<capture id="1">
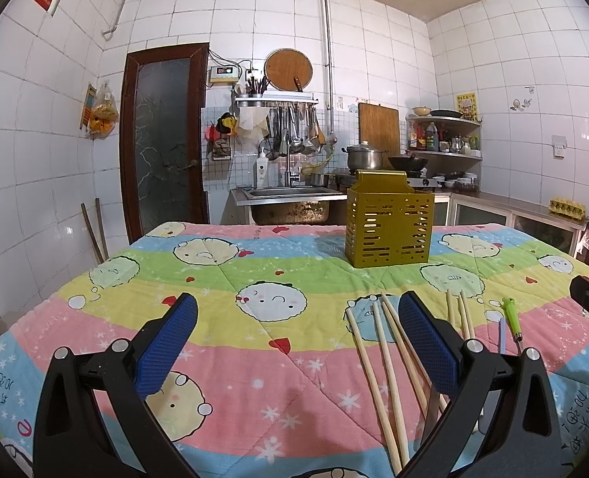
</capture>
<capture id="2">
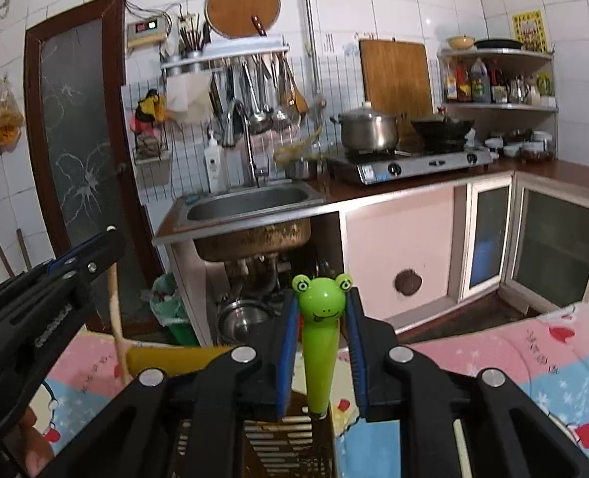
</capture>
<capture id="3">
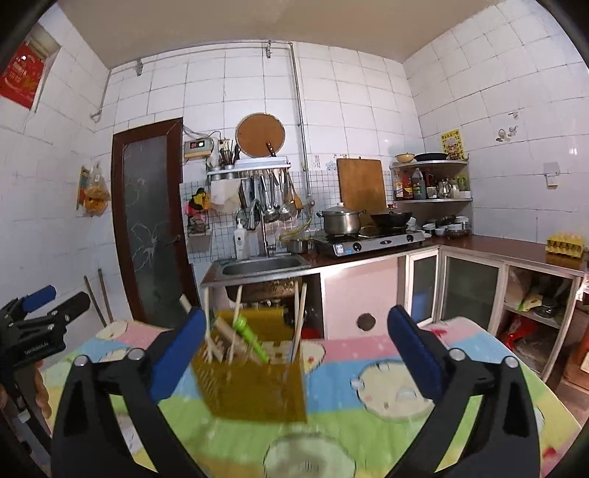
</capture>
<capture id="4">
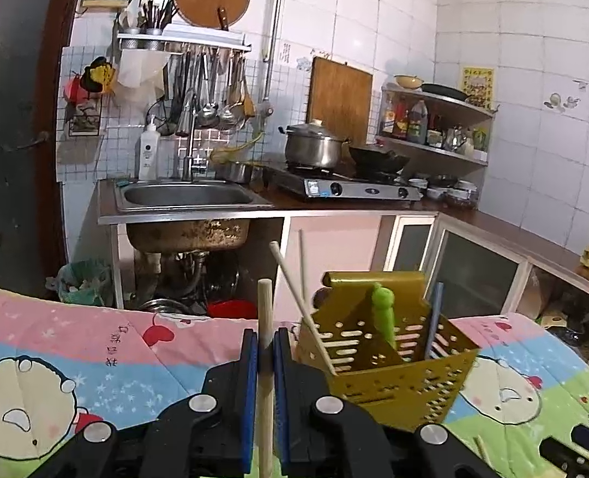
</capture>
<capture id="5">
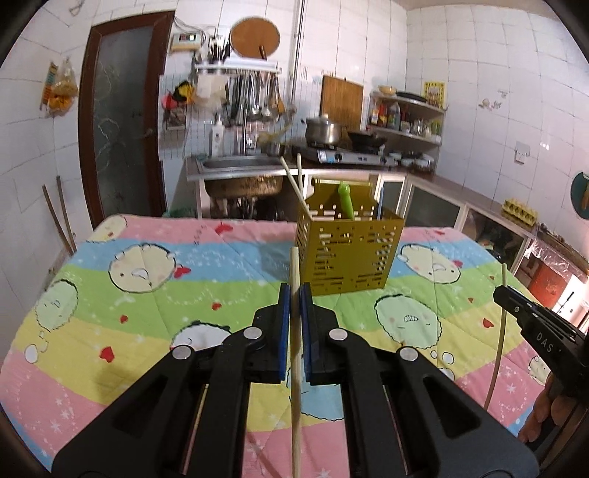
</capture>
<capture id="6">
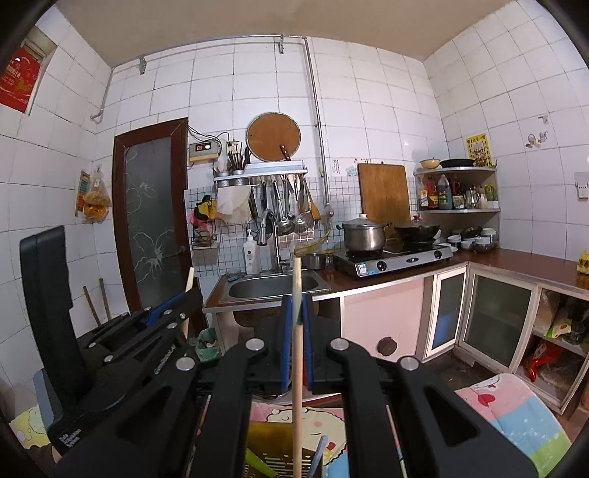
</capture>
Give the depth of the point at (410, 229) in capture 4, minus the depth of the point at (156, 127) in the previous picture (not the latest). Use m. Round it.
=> 0.4 metres
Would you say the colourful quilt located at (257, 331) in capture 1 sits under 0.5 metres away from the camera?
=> yes
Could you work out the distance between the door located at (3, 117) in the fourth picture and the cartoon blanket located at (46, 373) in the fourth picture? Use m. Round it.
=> 1.3 metres
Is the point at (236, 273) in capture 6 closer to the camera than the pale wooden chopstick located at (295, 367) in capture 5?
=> no
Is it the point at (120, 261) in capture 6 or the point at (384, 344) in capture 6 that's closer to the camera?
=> the point at (384, 344) in capture 6
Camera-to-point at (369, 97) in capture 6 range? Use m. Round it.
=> 1.5 metres
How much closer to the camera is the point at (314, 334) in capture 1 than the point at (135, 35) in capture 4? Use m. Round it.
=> 0.8 metres
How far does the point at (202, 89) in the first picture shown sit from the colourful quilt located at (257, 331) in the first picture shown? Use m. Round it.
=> 1.7 metres
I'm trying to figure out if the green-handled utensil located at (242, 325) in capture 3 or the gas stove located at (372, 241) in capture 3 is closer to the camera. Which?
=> the green-handled utensil
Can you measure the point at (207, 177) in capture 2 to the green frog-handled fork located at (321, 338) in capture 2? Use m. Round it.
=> 1.4 metres
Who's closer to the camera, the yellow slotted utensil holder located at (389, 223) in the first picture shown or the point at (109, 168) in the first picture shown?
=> the yellow slotted utensil holder located at (389, 223) in the first picture shown
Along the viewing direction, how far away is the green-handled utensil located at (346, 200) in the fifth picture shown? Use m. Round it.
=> 0.3 metres
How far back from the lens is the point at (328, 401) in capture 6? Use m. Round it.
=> 1.1 metres
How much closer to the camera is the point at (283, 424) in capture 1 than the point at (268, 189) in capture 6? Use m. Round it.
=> 1.2 metres
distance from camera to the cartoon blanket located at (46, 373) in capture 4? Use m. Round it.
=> 0.3 metres
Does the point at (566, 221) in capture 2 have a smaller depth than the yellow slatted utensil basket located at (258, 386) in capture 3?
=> no
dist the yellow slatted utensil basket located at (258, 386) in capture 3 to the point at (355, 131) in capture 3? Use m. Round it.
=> 2.0 metres
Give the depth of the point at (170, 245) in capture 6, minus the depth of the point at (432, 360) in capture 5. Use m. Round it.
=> 1.2 metres
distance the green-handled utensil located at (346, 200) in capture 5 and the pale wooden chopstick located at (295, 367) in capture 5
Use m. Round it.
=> 0.3 metres
